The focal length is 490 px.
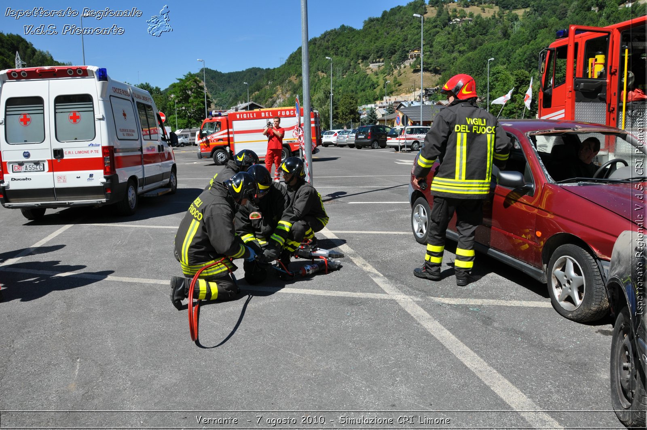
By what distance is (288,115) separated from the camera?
24.8m

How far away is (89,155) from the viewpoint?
344 inches

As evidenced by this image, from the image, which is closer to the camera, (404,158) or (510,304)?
(510,304)

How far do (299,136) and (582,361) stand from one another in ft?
26.7

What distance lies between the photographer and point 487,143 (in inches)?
194

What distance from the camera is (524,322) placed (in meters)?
4.17

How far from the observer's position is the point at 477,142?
4.93m

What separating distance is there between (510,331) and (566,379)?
31.4 inches

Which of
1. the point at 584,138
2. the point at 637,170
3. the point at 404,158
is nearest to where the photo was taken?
the point at 637,170

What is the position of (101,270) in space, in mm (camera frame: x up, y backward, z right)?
(-687, -6137, -2771)

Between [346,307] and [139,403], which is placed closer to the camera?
[139,403]

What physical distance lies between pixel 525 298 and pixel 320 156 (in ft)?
81.2

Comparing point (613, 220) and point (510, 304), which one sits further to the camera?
point (510, 304)

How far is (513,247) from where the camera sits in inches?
191

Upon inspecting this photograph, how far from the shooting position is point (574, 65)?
1016 centimetres

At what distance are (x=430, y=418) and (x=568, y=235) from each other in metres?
2.21

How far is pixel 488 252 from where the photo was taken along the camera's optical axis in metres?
5.29

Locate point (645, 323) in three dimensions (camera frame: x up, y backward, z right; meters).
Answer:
(-0.51, -2.30, 1.51)

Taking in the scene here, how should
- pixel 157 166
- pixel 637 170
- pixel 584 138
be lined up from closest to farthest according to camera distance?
pixel 637 170
pixel 584 138
pixel 157 166

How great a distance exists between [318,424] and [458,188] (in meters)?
2.94

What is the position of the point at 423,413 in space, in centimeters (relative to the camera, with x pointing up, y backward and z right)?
(-116, -287, 59)

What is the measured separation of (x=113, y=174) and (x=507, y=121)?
674 cm

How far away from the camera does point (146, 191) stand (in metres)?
10.7
